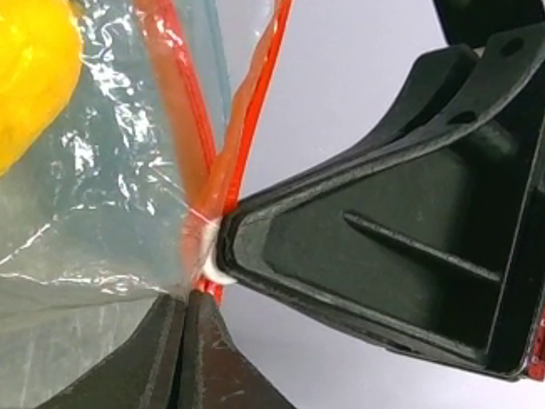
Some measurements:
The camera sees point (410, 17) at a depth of 0.745 m.
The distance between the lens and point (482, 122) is 0.182 m.
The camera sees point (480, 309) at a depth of 0.180 m.
